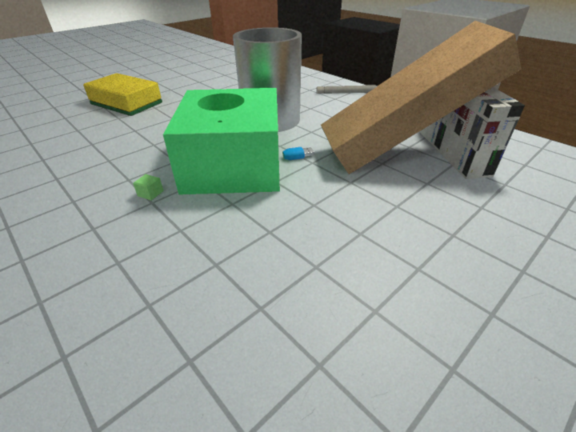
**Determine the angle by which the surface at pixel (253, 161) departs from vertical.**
0 degrees

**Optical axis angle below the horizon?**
40 degrees

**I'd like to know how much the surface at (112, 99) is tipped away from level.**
90 degrees

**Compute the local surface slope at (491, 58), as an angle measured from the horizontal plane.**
90 degrees

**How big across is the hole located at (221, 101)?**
4.9 centimeters

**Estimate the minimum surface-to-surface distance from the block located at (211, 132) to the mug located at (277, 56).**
2.1 centimeters

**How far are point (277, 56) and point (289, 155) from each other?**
11.4 centimeters

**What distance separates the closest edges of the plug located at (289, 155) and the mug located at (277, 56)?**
6.1 centimeters

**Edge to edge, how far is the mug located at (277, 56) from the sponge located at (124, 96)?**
14.3 centimeters

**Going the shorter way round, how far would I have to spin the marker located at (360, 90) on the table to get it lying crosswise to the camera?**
2 degrees

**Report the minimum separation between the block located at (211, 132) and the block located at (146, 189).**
1.6 centimeters

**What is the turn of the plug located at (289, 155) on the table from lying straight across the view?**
14 degrees

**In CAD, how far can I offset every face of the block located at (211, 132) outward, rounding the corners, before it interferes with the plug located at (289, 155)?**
0.5 centimeters

